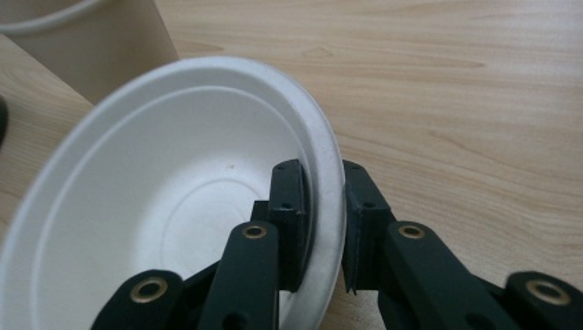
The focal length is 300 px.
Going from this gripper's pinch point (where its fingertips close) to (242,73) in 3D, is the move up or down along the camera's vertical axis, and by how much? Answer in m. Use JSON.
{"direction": "up", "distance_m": 0.044}

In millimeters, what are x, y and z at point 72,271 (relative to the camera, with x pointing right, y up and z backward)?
(-81, -39, -110)

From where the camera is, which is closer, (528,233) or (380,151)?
(528,233)

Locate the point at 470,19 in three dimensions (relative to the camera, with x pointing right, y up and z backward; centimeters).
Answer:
(12.4, 9.9, -20.3)

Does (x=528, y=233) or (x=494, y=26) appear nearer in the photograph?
(x=528, y=233)

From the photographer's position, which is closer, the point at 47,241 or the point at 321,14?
the point at 47,241

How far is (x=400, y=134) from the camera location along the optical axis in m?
0.162

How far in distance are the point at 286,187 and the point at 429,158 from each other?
0.323 ft

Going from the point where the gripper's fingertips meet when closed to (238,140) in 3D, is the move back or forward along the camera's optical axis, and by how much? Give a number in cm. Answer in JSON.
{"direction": "forward", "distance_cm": 4.3}

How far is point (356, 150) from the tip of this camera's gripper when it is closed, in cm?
5.7

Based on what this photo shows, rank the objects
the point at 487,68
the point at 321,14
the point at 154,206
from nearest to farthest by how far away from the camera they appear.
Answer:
the point at 154,206 → the point at 487,68 → the point at 321,14

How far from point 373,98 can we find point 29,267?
0.575 feet

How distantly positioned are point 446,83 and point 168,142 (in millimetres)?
162

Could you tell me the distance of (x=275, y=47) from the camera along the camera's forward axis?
0.222 m

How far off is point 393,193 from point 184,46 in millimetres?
202

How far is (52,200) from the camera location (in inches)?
4.71

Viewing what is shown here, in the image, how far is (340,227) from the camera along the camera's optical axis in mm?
81

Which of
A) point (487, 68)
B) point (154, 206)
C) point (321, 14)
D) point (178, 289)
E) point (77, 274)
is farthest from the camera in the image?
point (321, 14)

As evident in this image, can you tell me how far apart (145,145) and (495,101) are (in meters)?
0.189

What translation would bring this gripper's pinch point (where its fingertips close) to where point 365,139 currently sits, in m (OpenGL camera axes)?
(0.032, 0.020, -0.052)

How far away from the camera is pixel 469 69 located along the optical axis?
0.179 meters

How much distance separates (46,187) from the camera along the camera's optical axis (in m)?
0.115

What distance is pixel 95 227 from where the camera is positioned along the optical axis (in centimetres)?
13.0

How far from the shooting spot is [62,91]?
238mm

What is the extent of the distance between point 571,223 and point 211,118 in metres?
0.168

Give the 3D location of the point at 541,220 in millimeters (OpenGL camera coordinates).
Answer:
(107, -24, -127)

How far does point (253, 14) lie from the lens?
0.252 meters
